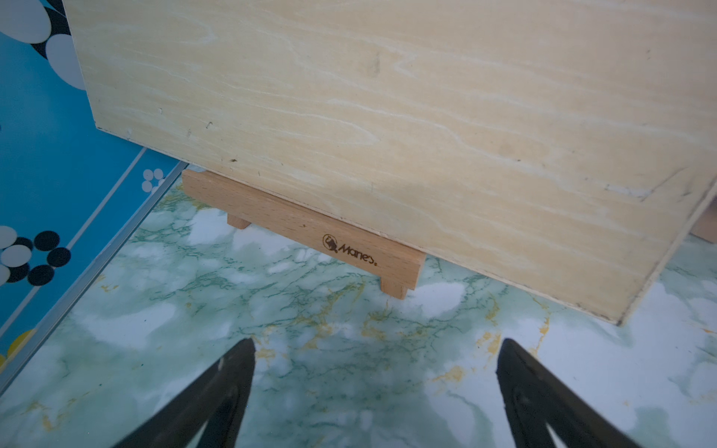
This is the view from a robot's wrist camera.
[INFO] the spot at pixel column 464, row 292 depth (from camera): 186 millimetres
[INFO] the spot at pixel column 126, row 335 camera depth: 175 millimetres
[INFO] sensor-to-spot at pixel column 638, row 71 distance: 96 millimetres
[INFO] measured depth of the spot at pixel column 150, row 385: 156 millimetres
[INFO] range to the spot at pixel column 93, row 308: 188 millimetres
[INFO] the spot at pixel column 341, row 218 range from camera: 169 millimetres
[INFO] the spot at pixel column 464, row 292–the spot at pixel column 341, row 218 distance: 104 millimetres
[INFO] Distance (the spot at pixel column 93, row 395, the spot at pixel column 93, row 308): 63 millimetres
